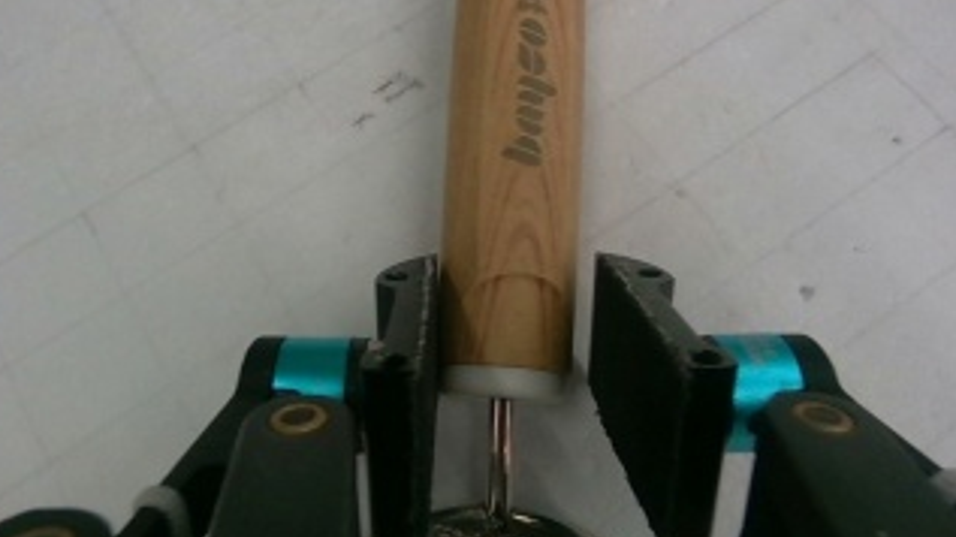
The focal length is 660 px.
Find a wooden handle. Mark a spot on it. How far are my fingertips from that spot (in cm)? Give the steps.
Where the fingertips would meet: at (500, 336), depth ≈ 11.2 cm
Wooden handle: at (508, 248), depth ≈ 8.7 cm
Ahead = object depth − fingertip depth = 8.7 − 11.2 = -2.5 cm
Right of the fingertips ≈ -0.1 cm
Down from the fingertips ≈ -1.3 cm
Straight-line distance = √(ahead² + right² + down²) = √((-2.5)² + (-0.1)² + (-1.3)²) = 2.8 cm
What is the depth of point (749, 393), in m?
0.070
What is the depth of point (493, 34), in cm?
9.3
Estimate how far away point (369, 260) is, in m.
0.116
